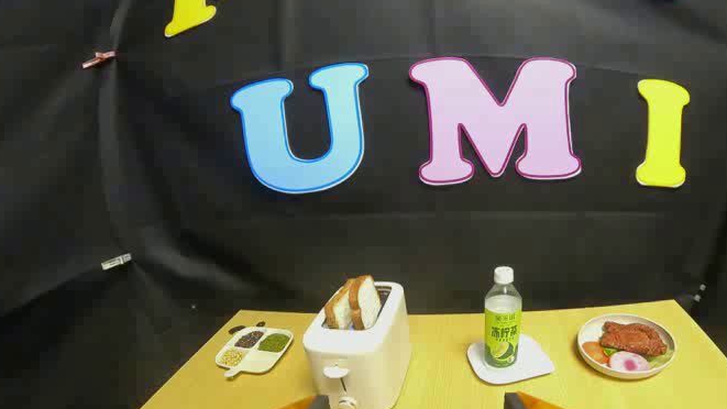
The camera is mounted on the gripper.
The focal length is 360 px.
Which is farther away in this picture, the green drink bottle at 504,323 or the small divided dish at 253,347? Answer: The small divided dish sits farther back.
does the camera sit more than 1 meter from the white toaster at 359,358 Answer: No.
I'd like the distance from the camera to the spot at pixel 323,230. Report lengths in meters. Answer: I'd estimate 0.827 meters.
